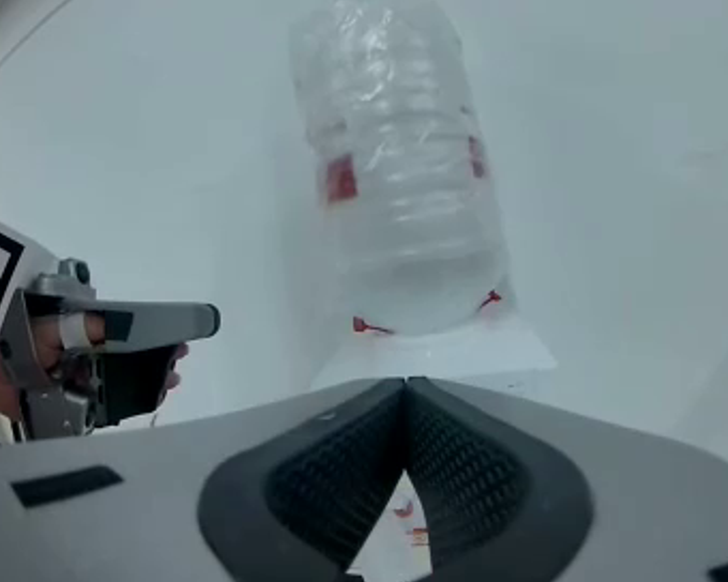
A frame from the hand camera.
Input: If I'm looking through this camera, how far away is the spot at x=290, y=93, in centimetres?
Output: The camera is 62.1 cm from the spot at x=290, y=93.
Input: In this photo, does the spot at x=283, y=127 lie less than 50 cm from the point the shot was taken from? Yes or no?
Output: No
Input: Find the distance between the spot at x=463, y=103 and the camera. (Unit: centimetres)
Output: 36.5 cm.
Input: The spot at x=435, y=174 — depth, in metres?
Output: 0.358 m, roughly.
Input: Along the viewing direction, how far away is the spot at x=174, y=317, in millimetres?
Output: I'd estimate 202 mm.
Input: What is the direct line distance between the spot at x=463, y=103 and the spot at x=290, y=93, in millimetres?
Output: Somewhere around 435 mm.
